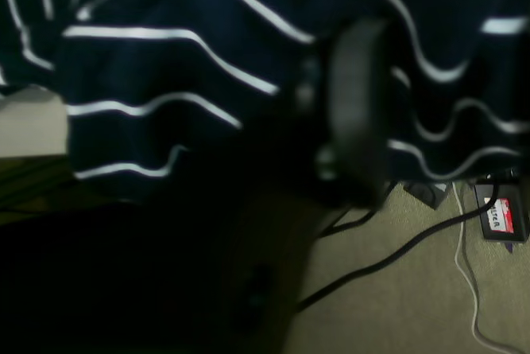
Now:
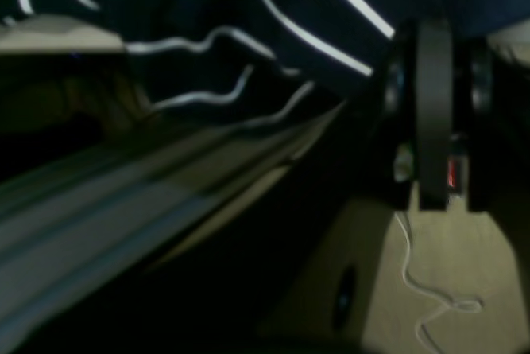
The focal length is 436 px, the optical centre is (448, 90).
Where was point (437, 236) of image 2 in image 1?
[505, 287]
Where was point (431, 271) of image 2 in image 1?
[501, 325]
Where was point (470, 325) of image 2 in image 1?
out of view
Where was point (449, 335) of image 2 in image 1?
out of view
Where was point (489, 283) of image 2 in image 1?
out of view
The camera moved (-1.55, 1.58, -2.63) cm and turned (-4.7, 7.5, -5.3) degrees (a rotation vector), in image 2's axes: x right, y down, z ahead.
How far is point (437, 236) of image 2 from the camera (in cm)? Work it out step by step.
Match in image 1: (505, 287)
Lens distortion: small
With the camera's turn undone = (505, 287) rotated by (4.7, -7.5, 5.3) degrees = (431, 246)
Parallax in y = 246 − 236 = 10 px
Pixels from centre = 246 − 90 = 156 px
Depth = (focal length × move down − pixels from centre × move ahead) / parallax = (436 × 1.58 − 156 × (-2.63)) / 10 = (688.88 − (-410.28)) / 10 = 1099.16 / 10 = 109.9 cm
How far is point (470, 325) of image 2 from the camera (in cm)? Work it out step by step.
Match in image 1: out of view, so can't triangulate
Depth ≈ 115.4 cm
